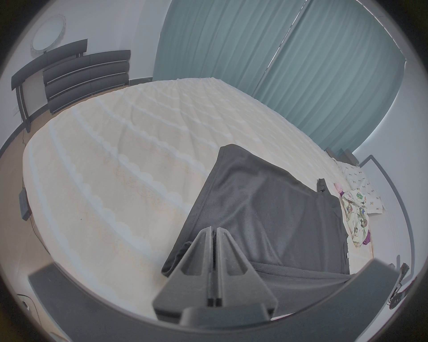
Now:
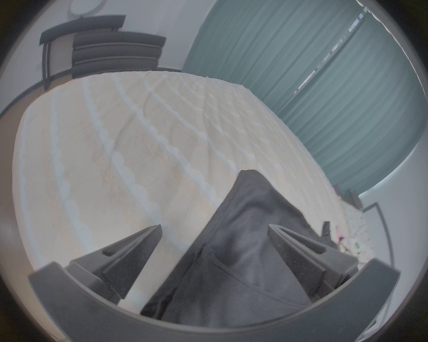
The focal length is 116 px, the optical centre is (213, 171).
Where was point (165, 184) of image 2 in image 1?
[163, 167]
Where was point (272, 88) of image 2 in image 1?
[243, 73]
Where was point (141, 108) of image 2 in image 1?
[129, 120]
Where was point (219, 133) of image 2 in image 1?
[198, 124]
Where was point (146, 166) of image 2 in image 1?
[146, 158]
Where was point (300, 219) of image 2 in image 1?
[287, 176]
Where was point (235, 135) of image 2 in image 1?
[212, 122]
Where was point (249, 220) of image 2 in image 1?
[236, 181]
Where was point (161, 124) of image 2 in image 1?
[149, 128]
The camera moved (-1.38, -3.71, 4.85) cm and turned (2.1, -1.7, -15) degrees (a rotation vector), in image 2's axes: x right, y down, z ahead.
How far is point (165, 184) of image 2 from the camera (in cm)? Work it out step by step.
Same point in image 1: (163, 167)
Lens distortion: small
Corrected for the turn = (163, 167) rotated by (-2.1, 1.7, 15) degrees = (169, 159)
Disparity in y = 159 - 184 = -25 px
Pixels from centre = 159 - 171 = -12 px
Depth = (focal length · move down - pixels from centre · move ahead) / disparity = (116 · (-3.71) - (-12) · 4.85) / (-25) = (-430.36 - (-58.2)) / (-25) = -372.16 / (-25) = 14.9 cm
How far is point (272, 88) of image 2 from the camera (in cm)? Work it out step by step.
Same point in image 1: (243, 73)
Lens distortion: too large to triangulate
Estimated depth ≈ 109.6 cm
